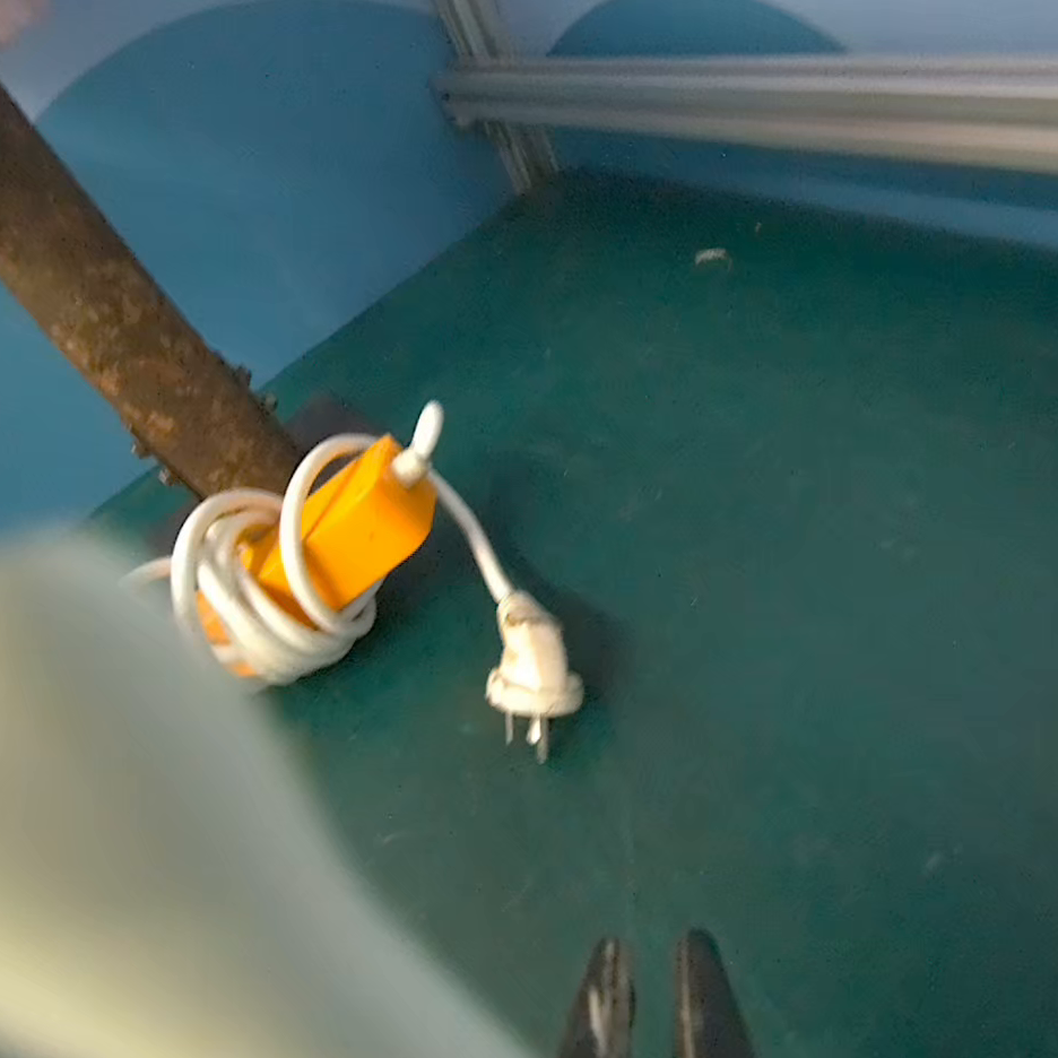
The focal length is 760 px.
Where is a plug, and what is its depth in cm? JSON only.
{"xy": [535, 685], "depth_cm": 27.5}
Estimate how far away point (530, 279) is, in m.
0.57
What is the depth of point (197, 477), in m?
0.43
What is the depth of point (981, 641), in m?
0.26
